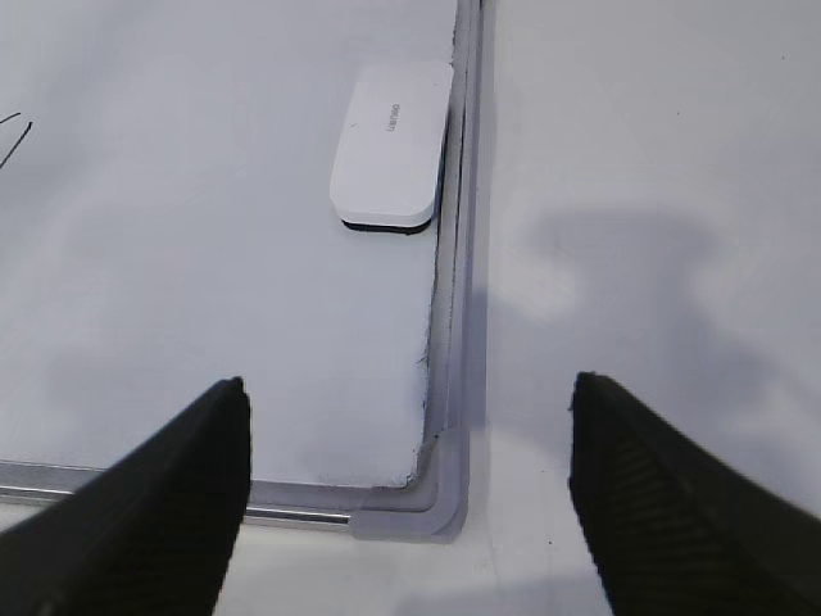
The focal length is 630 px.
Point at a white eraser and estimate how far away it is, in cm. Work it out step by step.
Location: (389, 153)
Edge pixels: (340, 136), (442, 149)
Size in pixels = √((442 - 340)² + (149 - 136)²) = 103 px
Real size ≈ 6.2 cm
Depth = focal length · real size / size in pixels = 630 · 6.2 / 103 = 37.9 cm
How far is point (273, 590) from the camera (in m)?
0.27
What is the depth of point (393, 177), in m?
0.36
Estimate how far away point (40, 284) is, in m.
0.36
